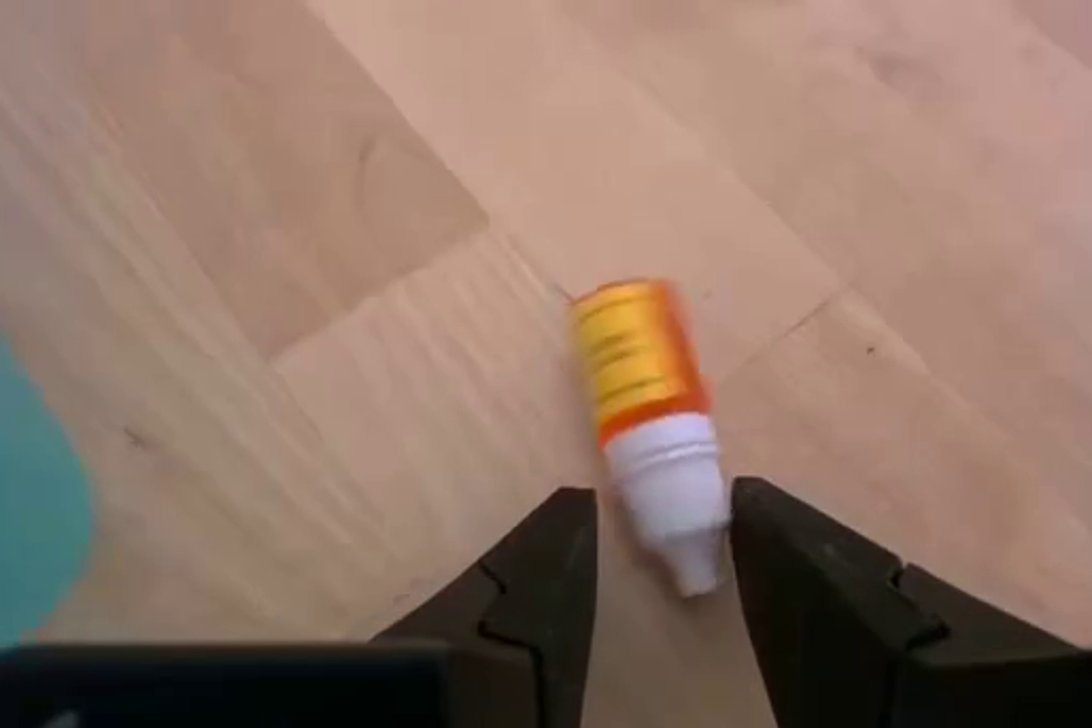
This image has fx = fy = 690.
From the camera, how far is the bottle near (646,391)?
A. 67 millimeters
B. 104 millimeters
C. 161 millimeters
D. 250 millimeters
B
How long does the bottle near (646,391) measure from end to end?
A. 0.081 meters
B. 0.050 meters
B
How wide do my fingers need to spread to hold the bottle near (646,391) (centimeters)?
1.7 centimeters
